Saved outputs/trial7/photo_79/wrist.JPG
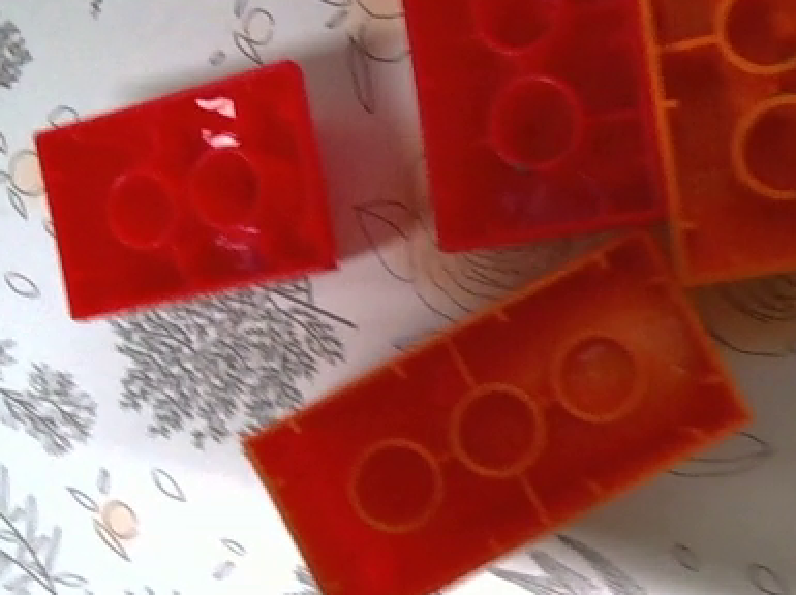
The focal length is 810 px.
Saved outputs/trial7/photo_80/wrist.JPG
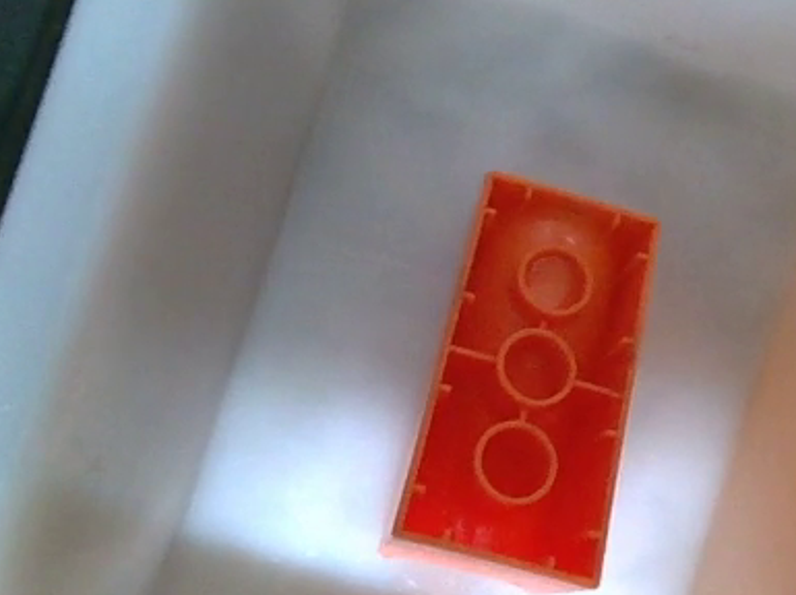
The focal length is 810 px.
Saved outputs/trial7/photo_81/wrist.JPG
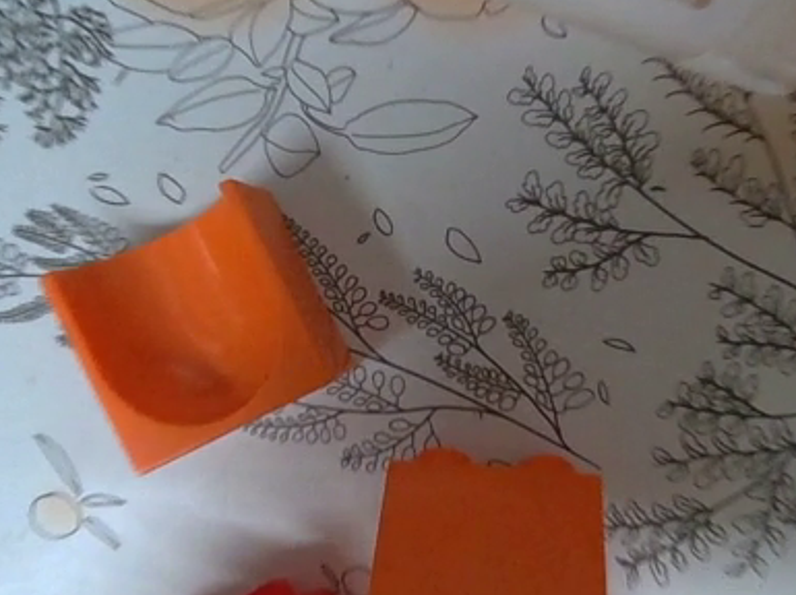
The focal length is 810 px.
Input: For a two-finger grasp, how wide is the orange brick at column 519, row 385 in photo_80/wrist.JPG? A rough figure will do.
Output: 30 mm or so.
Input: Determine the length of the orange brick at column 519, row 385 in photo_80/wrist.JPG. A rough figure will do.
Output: 61 mm end to end.
